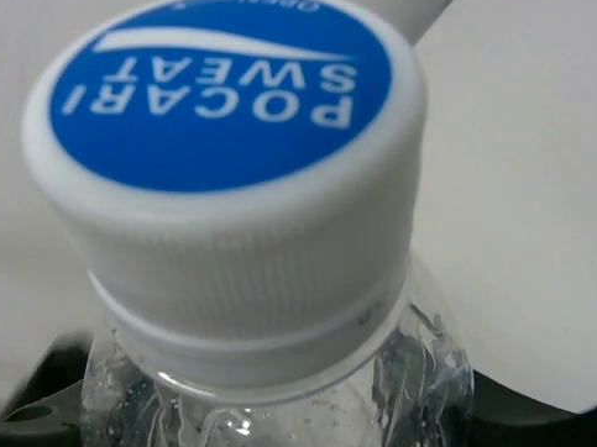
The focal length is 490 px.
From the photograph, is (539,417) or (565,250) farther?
(565,250)

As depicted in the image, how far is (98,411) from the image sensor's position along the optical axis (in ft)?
0.236

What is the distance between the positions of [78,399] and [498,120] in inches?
23.43

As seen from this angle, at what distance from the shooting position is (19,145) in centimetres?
66.2

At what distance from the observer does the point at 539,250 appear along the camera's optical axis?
0.476 metres

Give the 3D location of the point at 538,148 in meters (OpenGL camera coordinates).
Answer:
(0.260, 0.081, -0.533)

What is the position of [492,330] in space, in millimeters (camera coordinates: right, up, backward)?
(187, -103, -467)

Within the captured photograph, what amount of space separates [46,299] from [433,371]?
2.650ft

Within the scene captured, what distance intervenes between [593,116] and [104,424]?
572 millimetres

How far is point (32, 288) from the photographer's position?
2.460ft

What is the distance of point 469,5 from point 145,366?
0.766 meters

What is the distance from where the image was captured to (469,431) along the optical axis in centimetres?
6.3

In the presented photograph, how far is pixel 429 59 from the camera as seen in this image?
2.350 ft

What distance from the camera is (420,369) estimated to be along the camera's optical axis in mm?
93

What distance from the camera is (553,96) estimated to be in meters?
0.553

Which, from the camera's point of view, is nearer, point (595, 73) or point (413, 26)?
point (595, 73)

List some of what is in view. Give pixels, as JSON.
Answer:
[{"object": "clear bottle", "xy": [261, 130]}]
